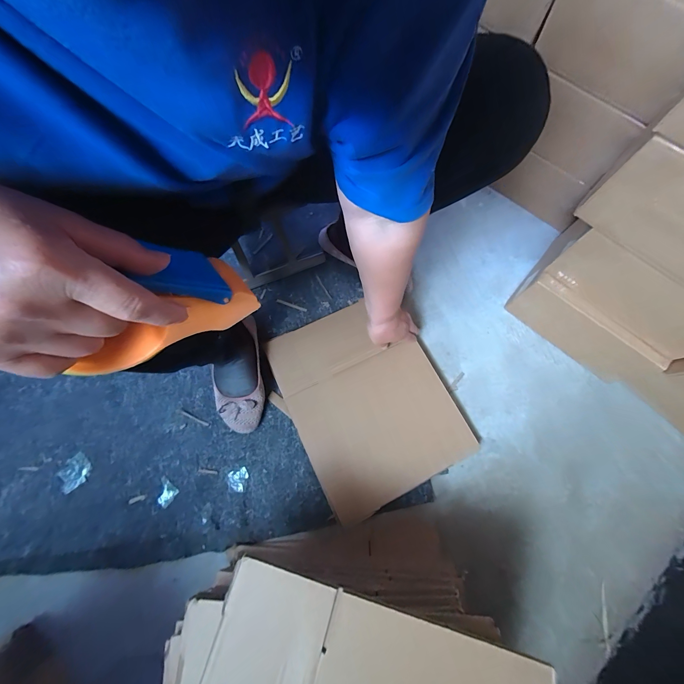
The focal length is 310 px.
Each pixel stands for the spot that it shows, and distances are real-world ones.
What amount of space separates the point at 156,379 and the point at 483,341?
2.292ft

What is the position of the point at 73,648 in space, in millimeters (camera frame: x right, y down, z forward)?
(-455, 520, 520)

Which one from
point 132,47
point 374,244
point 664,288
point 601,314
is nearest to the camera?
point 132,47

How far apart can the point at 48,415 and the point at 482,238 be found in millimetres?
1026

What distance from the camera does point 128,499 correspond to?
0.571 metres

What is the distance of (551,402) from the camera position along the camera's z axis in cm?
62.9

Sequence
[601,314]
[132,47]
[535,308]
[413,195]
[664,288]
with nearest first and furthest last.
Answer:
1. [132,47]
2. [413,195]
3. [664,288]
4. [601,314]
5. [535,308]

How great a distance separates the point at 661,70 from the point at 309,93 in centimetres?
60.0

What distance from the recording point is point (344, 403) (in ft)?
1.915

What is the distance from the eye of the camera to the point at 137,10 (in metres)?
0.135

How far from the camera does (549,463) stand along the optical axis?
59.8 centimetres

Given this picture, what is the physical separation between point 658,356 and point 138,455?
952mm

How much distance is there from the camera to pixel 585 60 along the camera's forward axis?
0.516 meters

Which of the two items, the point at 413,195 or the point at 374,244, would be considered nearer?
the point at 413,195

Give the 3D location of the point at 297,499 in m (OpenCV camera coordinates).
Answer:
(-0.083, 0.294, 0.571)

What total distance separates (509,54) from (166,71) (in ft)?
1.117

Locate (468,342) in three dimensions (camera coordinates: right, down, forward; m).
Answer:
(0.278, 0.001, 0.672)

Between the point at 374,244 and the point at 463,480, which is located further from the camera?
the point at 463,480

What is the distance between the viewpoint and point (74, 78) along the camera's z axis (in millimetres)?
169

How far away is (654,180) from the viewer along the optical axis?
376mm

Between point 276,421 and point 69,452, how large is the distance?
405 mm

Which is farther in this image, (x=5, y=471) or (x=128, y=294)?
(x=5, y=471)

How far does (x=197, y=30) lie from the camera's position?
150 millimetres
